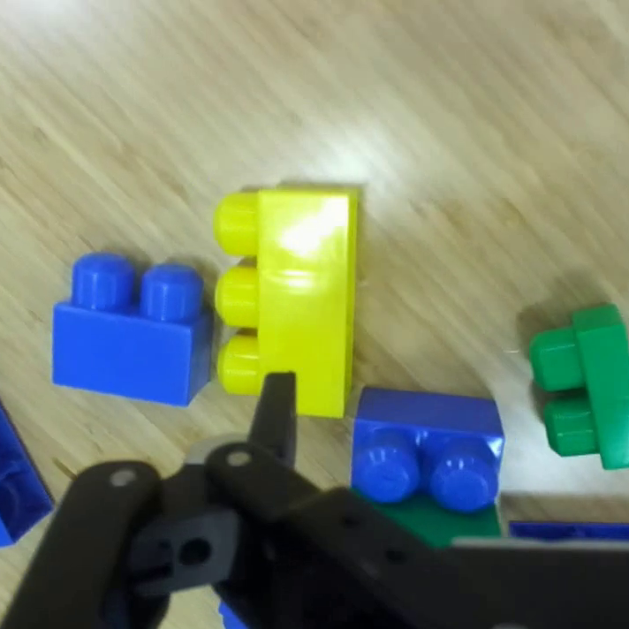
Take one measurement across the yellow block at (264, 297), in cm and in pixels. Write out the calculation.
Real size ≈ 5.9 cm
Edges: (215, 294), (354, 303)
Size in the image = √((354 - 215)² + (303 - 294)²) = 139 px
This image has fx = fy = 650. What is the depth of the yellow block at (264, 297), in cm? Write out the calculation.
Depth = focal length × real size / size in the image = 650 × 5.9 / 139 = 27.6 cm
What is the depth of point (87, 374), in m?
0.285
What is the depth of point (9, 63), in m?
0.281
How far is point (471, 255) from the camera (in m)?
0.283
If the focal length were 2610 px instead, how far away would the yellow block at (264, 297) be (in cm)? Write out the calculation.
Depth = focal length × real size / size in the image = 2610 × 5.9 / 139 = 110.8 cm
